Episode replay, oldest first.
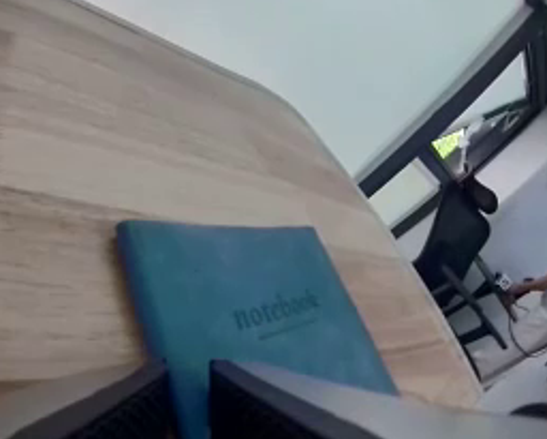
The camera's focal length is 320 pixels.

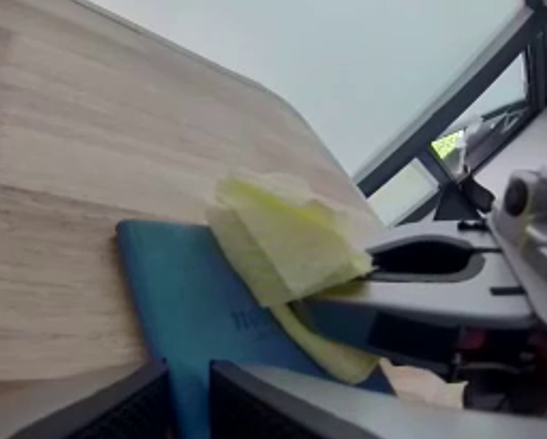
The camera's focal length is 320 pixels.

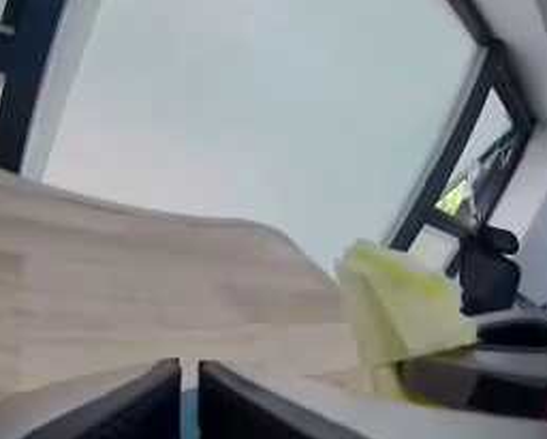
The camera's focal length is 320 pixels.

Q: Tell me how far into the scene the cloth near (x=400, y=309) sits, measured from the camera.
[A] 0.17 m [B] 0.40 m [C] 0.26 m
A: [A]
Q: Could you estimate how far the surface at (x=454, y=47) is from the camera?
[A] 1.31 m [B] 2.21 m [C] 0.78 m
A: [A]
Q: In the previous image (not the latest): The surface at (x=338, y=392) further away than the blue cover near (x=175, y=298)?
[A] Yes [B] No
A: [B]
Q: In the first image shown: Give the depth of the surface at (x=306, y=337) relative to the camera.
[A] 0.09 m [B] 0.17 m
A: [B]
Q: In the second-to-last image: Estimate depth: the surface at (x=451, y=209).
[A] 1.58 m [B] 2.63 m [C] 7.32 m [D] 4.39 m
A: [A]
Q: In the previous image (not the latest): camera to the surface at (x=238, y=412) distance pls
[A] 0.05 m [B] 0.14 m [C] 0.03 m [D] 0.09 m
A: [D]
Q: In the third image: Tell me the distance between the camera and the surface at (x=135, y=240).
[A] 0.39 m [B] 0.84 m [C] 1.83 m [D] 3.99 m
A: [A]
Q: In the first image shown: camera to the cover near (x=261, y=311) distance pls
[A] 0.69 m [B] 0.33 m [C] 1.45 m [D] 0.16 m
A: [D]
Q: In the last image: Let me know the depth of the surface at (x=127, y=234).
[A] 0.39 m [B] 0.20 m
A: [A]
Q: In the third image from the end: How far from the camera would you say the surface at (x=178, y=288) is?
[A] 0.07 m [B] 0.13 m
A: [B]
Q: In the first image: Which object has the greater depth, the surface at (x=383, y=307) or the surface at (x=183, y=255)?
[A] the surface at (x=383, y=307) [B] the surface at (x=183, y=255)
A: [A]
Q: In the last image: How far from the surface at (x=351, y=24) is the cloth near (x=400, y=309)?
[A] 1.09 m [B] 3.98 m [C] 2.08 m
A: [A]
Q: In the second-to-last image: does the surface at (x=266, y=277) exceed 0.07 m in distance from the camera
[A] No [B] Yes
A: [B]
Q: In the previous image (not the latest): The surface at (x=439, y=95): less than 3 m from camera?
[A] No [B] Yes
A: [B]
